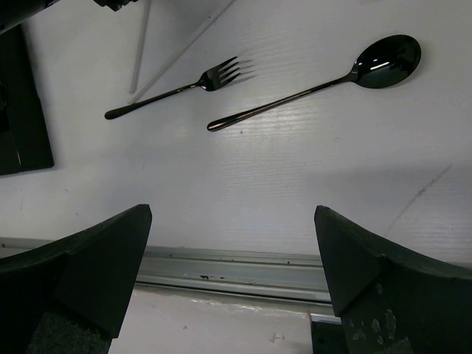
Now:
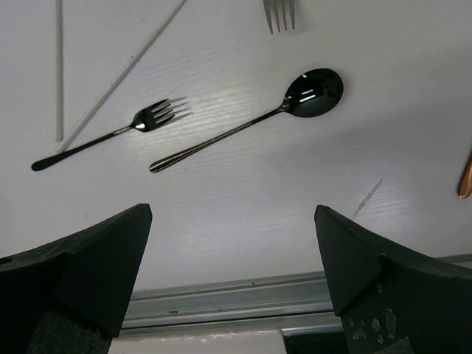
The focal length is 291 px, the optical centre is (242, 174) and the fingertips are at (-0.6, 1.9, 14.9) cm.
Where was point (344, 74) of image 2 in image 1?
[423, 44]
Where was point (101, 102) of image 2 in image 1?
[174, 58]
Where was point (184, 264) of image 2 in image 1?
[223, 228]
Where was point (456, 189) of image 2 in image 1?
out of view
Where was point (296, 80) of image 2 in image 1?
[370, 46]
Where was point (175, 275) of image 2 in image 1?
[212, 238]
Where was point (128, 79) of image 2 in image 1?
[202, 38]
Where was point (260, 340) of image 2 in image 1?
[287, 320]
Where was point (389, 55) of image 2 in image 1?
out of view
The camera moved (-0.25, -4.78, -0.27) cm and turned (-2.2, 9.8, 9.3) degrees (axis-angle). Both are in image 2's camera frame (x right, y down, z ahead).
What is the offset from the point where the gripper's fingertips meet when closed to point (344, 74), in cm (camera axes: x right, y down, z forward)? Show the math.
Match in image 1: (423, 44)
Lens distortion: small
Corrected for the turn = (423, 44) rotated by (2.2, -9.8, -9.3) degrees = (341, 19)
Shift in y = 19 - 74 = -55 px
Pixels from centre = 19 - 174 = -155 px
Depth = (focal length * move down - pixels from centre * move ahead) / shift = (291 * (-4.78) - (-155) * (-0.27)) / (-55) = (-1390.98 - 41.85) / (-55) = -1432.83 / (-55) = 26.1 cm
Right of the camera = (x - centre x) * depth / focal length = (344 - 242) * 26.1 / 291 = 9.1 cm
Down from the camera = (y - centre y) * depth / focal length = (74 - 174) * 26.1 / 291 = -9.0 cm
Offset = (right, down, depth) - fingertips = (9.1, -9.0, 26.1) - (-0.6, 1.9, 14.9) = (9.7, -10.9, 11.2) cm
Between the fingers? no
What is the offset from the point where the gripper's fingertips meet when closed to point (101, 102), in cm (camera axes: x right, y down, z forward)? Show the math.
Match in image 1: (174, 58)
Lens distortion: small
Corrected for the turn = (174, 58) rotated by (2.2, -9.8, -9.3) degrees = (97, 55)
Shift in y = 55 - 102 = -47 px
Pixels from centre = 55 - 174 = -119 px
Depth = (focal length * move down - pixels from centre * move ahead) / shift = (291 * (-4.78) - (-119) * (-0.27)) / (-47) = (-1390.98 - 32.13) / (-47) = -1423.11 / (-47) = 30.3 cm
Right of the camera ~ -14.8 cm
Down from the camera ~ -7.6 cm
Offset = (right, down, depth) - fingertips = (-14.8, -7.6, 30.3) - (-0.6, 1.9, 14.9) = (-14.2, -9.5, 15.4) cm
Between the fingers? no
